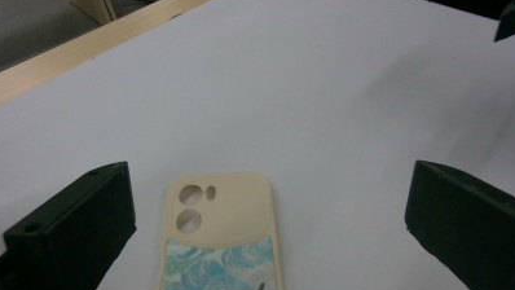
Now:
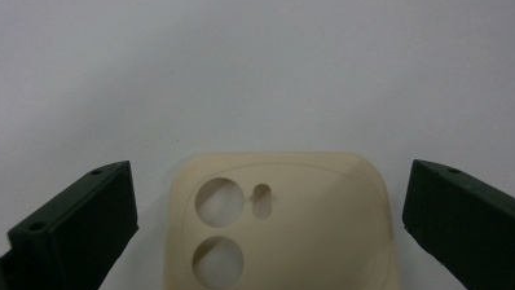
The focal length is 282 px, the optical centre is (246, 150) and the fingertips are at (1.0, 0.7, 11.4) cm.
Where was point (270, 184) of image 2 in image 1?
[215, 185]
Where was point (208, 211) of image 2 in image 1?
[187, 202]
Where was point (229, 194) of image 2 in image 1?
[197, 194]
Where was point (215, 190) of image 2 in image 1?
[191, 194]
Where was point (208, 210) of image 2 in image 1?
[187, 202]
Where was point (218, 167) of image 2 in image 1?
[190, 180]
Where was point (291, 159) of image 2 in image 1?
[227, 174]
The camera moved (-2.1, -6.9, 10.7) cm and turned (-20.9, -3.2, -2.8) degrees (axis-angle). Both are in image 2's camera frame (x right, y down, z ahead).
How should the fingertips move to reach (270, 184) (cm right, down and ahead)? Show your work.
Match in image 1: (215, 185)
Lens distortion: small
Without the rotation = (215, 185) rotated by (20.9, 3.2, 2.8) degrees = (231, 79)
Parallax in y = 79 - 184 = -105 px
Pixels from centre = 79 - 150 = -71 px
Depth = (focal length * move down - pixels from centre * move ahead) / parallax = (282 * (-6.9) - (-71) * 10.7) / (-105) = (-1945.8 - (-759.7)) / (-105) = -1186.1 / (-105) = 11.3 cm
Right of the camera = (x - centre x) * depth / focal length = (270 - 246) * 11.3 / 282 = 1.0 cm
Down from the camera = (y - centre y) * depth / focal length = (184 - 150) * 11.3 / 282 = 1.4 cm
From the fingertips = (right, down, depth) - fingertips = (1.0, 1.4, 11.3) - (1.0, 0.7, 11.4) = (0.0, 0.7, -0.1) cm
Would the fingertips close on that exact spot? yes
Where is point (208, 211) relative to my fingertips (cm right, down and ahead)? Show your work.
Match in image 1: (187, 202)
Lens distortion: small
Without the rotation = (187, 202) rotated by (20.9, 3.2, 2.8) degrees = (203, 95)
Parallax in y = 95 - 211 = -116 px
Pixels from centre = 95 - 150 = -55 px
Depth = (focal length * move down - pixels from centre * move ahead) / parallax = (282 * (-6.9) - (-55) * 10.7) / (-116) = (-1945.8 - (-588.5)) / (-116) = -1357.3 / (-116) = 11.7 cm
Right of the camera = (x - centre x) * depth / focal length = (208 - 246) * 11.7 / 282 = -1.6 cm
Down from the camera = (y - centre y) * depth / focal length = (211 - 150) * 11.7 / 282 = 2.5 cm
From the fingertips = (right, down, depth) - fingertips = (-1.6, 2.5, 11.7) - (1.0, 0.7, 11.4) = (-2.6, 1.8, 0.3) cm
Would the fingertips close on that exact spot? no
